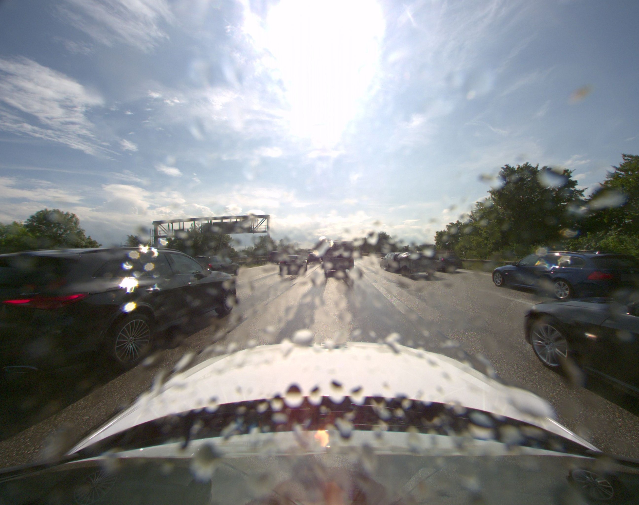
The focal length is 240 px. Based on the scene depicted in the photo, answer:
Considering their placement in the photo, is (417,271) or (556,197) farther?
(556,197)

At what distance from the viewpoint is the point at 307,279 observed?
1378cm

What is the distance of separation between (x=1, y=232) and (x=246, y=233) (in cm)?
3411

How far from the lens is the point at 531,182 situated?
20295 mm

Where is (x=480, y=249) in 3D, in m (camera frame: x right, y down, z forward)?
(15.00, -0.11, 22.86)

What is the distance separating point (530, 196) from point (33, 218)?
54.6m

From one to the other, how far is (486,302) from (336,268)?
10.9 metres

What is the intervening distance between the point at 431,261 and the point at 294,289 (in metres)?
7.86

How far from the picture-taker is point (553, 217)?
1733cm

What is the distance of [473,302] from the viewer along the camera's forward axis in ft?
22.4

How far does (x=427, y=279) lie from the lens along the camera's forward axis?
12886mm

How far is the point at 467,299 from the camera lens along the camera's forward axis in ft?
23.5

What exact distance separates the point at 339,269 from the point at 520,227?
15.6 meters

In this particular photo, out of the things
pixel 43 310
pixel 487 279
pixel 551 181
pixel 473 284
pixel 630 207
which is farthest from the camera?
pixel 551 181

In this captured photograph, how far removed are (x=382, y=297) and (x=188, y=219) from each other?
42.2 m

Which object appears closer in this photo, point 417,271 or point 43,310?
point 43,310

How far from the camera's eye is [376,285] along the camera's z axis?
34.3ft

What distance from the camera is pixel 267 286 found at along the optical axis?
438 inches

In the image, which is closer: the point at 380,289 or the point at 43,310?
the point at 43,310

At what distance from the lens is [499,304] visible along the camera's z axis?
6.44 metres

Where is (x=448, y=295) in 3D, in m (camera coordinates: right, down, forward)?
(4.16, 1.47, 8.02)

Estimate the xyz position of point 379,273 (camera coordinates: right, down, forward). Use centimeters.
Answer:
(383, 150, 1641)

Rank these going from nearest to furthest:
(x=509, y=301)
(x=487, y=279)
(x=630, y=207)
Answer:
(x=509, y=301), (x=487, y=279), (x=630, y=207)
